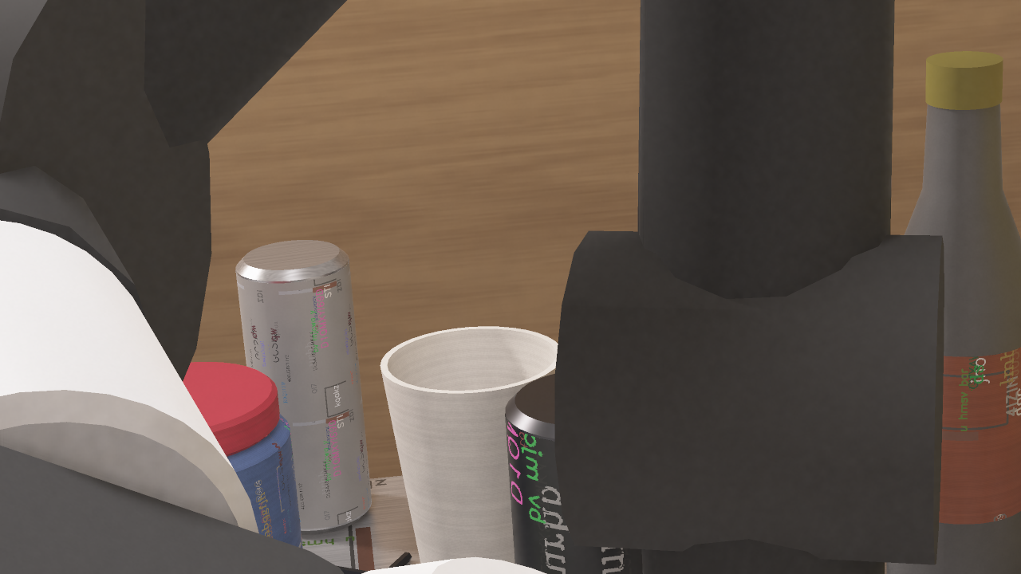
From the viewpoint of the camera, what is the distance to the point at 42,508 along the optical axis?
9.10 inches

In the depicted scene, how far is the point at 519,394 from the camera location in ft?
2.48

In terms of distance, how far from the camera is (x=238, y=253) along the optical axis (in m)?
1.26

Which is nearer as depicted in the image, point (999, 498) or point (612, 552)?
point (612, 552)

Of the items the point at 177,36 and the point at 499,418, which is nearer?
the point at 177,36

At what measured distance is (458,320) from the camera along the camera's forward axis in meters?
1.29

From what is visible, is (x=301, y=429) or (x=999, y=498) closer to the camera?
(x=999, y=498)

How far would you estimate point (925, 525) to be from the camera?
496 mm

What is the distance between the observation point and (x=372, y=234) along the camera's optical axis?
126.6 centimetres

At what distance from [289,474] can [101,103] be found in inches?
18.61

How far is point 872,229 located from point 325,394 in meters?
0.43

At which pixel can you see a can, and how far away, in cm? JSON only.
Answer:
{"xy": [310, 371], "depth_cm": 89.4}

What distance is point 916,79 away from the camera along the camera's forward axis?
50.18 inches

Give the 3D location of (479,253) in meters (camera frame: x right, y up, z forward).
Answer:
(-0.020, 0.022, 1.278)

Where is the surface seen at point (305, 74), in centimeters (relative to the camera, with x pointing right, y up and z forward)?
(-13.1, 13.5, 122.7)

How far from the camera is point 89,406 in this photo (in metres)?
0.25

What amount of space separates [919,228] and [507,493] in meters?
0.20

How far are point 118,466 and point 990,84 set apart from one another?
0.57 meters
